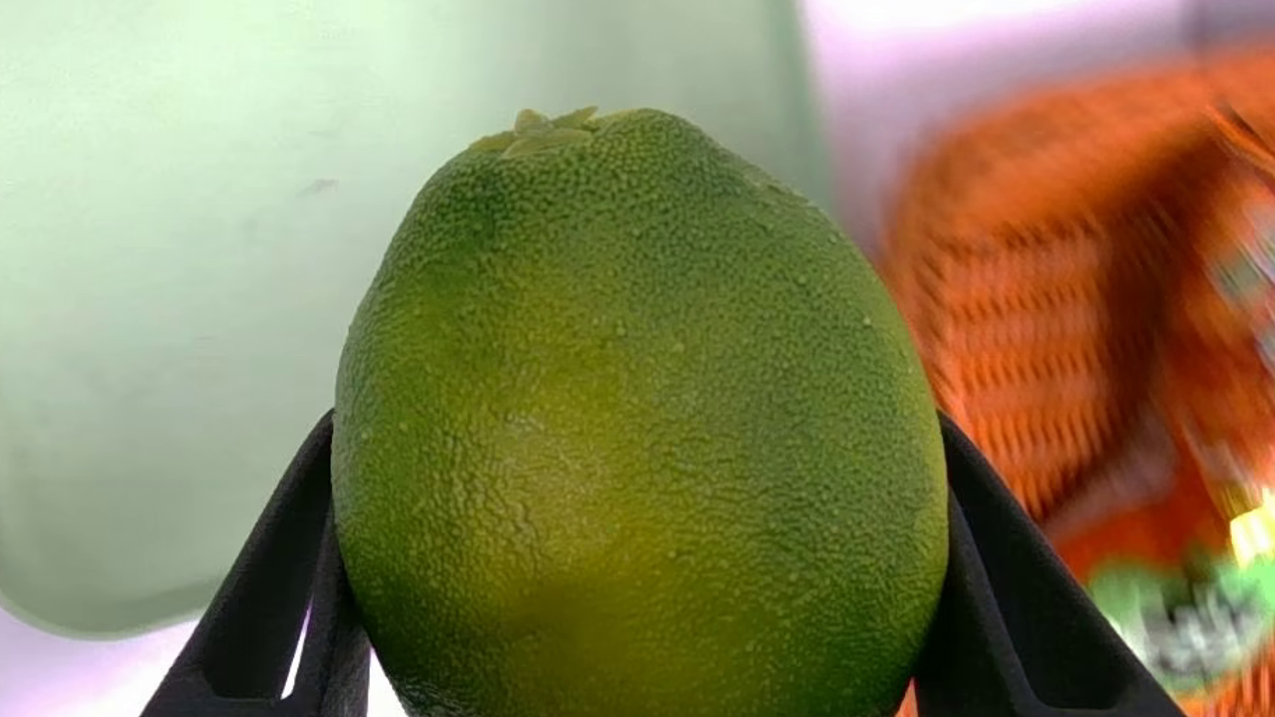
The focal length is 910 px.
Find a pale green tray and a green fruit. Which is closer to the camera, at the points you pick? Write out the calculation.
Pale green tray: pixel (140, 131), depth ~ 24.6 cm
Green fruit: pixel (642, 484), depth ~ 8.0 cm
Comparison: 8.0 < 24.6
Closer: green fruit
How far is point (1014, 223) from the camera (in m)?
0.31
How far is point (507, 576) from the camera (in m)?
0.08
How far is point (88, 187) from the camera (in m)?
0.24
